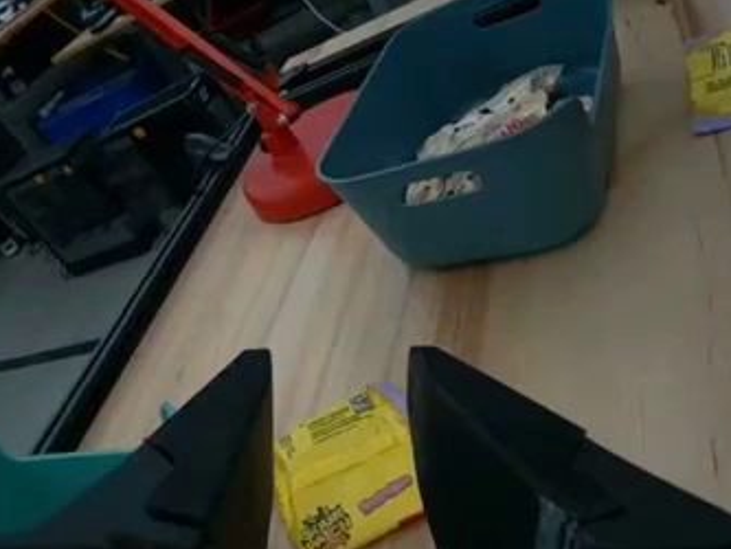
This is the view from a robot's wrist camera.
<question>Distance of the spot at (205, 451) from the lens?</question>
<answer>0.070 meters</answer>
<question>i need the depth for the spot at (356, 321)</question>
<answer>0.416 meters</answer>
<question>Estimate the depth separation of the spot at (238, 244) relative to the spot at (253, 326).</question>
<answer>0.101 meters</answer>
